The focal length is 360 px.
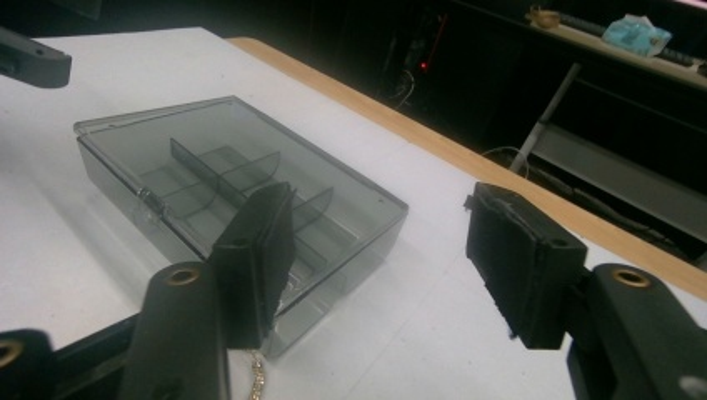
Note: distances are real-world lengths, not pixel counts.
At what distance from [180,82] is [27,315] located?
0.988 feet

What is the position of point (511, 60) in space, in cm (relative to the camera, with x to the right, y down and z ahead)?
(63.5, -55.8, 144.7)

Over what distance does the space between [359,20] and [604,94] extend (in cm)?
93.8

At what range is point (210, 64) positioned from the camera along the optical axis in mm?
466

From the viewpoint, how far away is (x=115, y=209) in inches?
9.70

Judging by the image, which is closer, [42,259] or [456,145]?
[42,259]

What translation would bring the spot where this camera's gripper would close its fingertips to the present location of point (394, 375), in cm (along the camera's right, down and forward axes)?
(1.4, 9.0, 8.5)

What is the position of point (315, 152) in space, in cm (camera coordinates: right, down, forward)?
(-2.8, -3.6, 27.4)

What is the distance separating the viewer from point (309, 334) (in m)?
0.21

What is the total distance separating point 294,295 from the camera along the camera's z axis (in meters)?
0.17

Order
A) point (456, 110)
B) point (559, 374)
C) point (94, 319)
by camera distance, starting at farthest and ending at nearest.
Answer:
1. point (456, 110)
2. point (559, 374)
3. point (94, 319)

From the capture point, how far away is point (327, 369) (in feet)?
0.63

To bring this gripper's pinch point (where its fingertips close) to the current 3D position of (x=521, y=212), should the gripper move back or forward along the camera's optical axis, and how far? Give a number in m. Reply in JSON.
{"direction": "back", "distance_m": 0.029}

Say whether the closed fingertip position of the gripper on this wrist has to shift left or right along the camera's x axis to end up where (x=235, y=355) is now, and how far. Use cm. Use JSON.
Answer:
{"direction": "left", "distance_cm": 6.9}

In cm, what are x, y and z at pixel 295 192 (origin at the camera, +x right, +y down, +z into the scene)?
(-4.7, -0.6, 29.9)

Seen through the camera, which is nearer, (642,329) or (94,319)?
(642,329)

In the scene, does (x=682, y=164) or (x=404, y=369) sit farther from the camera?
(x=682, y=164)

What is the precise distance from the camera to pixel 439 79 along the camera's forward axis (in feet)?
6.23

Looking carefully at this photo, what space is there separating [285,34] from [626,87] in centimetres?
123.3

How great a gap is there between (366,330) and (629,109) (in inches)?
59.64

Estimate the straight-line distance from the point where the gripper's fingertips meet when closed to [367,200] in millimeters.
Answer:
145

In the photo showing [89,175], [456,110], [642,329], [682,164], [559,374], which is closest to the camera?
[642,329]

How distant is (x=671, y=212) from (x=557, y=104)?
0.58 m

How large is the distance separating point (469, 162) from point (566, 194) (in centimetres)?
161.8

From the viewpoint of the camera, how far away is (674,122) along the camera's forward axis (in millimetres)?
1234

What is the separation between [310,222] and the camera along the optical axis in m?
0.27

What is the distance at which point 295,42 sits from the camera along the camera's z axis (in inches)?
55.65
